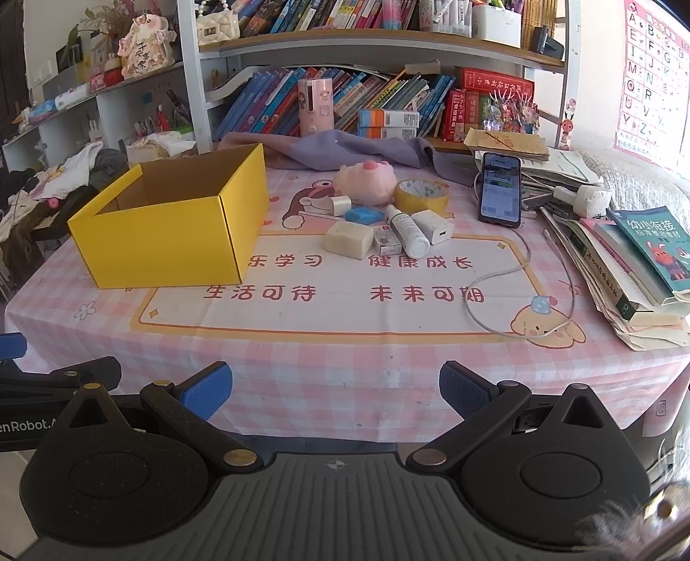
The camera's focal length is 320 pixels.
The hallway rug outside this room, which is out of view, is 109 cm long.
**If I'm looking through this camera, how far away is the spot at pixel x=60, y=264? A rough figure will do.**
That's 448 millimetres.

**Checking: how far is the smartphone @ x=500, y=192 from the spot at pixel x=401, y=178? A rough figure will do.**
Straight line: 219 millimetres.

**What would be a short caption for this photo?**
Robot gripper facing a cluttered study table

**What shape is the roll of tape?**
Round, like a ring

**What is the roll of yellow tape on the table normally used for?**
Sticking or sealing things

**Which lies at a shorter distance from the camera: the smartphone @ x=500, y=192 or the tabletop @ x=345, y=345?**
The tabletop is in front.

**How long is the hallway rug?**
The hallway rug is 109 cm long.

